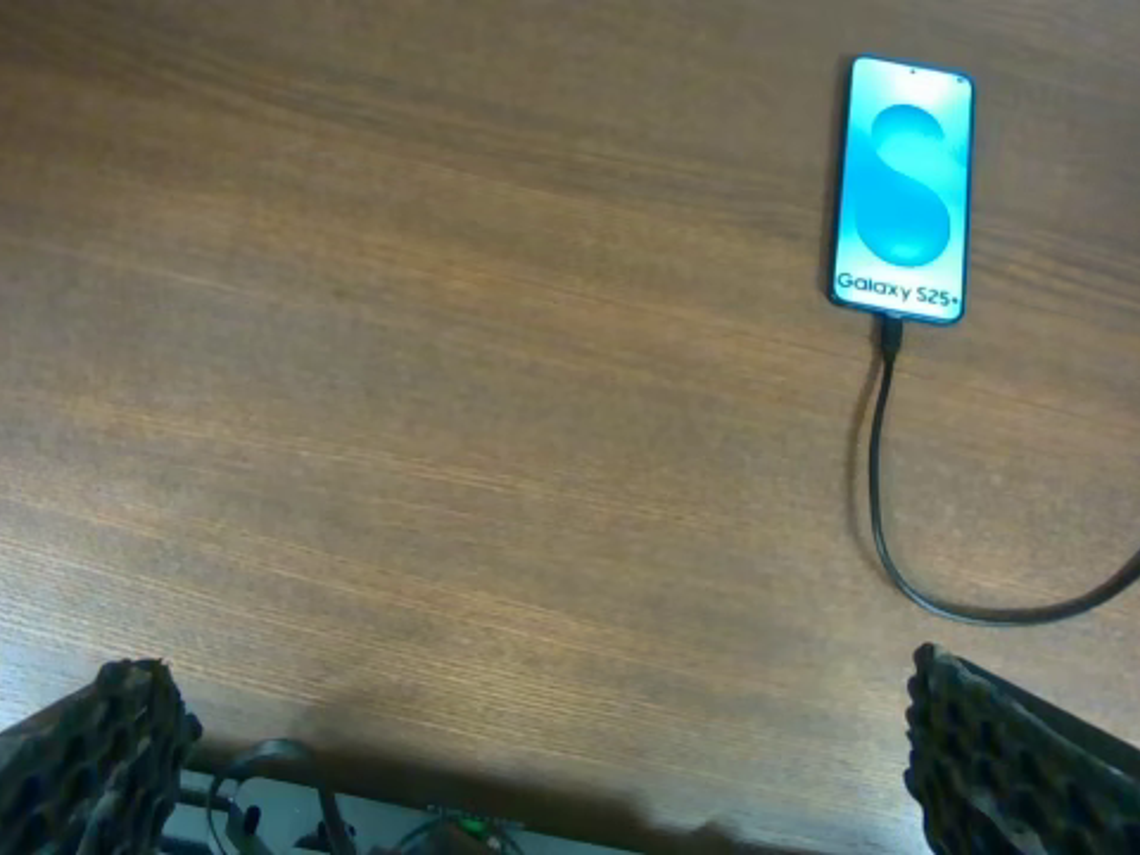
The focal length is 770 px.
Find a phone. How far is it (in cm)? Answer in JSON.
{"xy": [910, 117], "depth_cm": 44.0}
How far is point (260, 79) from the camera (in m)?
0.416
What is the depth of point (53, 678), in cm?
34.5
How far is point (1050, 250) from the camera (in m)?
0.439
